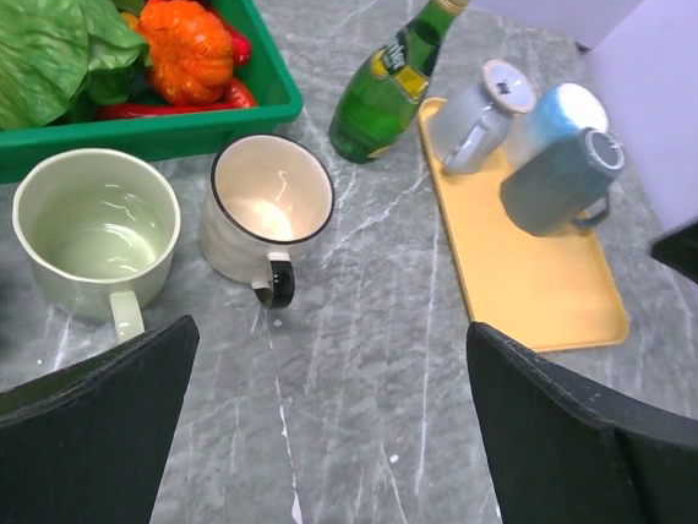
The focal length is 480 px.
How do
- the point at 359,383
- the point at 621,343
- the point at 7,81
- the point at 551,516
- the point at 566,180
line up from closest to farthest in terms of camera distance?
the point at 551,516 → the point at 7,81 → the point at 359,383 → the point at 566,180 → the point at 621,343

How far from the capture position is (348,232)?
0.45m

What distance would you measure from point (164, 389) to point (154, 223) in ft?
0.76

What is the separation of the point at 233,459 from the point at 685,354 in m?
0.56

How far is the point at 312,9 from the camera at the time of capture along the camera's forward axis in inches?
22.04

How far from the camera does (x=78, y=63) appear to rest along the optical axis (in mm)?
303

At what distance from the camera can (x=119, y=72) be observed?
1.169ft

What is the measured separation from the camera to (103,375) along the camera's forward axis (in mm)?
97

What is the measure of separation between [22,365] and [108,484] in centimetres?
26.1

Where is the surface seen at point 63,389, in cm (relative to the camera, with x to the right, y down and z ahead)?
(-5.3, 2.4, 8.8)

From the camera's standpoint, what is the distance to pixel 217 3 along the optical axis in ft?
1.52

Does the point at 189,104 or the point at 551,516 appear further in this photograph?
the point at 189,104

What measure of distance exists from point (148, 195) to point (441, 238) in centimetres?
29.1

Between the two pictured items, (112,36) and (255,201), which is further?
(255,201)

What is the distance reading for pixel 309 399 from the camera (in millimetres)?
370

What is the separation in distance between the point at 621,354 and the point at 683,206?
310 mm

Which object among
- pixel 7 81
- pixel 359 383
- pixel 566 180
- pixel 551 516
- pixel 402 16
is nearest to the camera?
pixel 551 516

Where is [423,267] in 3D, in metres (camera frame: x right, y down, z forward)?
(0.072, 0.006, 0.470)

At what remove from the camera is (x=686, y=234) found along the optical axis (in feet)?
1.16

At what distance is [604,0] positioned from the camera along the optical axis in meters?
0.74

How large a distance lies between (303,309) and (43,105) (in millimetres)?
231

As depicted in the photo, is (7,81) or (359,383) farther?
(359,383)

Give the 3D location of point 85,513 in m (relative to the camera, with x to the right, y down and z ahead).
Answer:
(-0.050, 0.047, 0.088)
